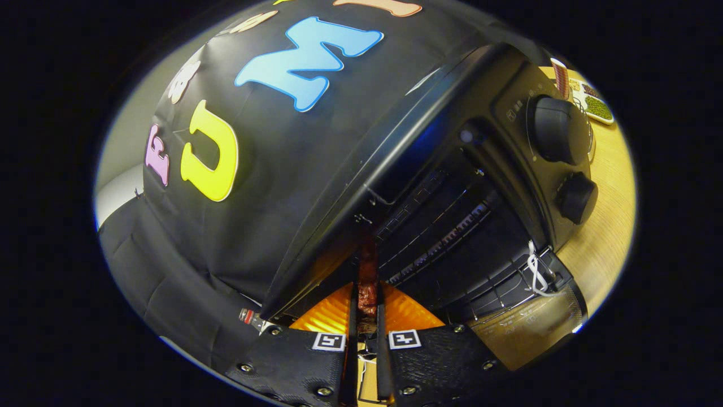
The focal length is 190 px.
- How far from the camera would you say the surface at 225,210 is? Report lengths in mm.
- The surface at 225,210 sits about 490 millimetres away.
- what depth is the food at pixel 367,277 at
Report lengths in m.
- It's about 0.114 metres away.
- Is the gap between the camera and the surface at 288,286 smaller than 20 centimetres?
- Yep.
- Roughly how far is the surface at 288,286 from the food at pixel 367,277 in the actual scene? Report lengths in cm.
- 5.3 centimetres or so.
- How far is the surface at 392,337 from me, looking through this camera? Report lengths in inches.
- 2.3 inches.
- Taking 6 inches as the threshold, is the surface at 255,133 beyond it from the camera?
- Yep.
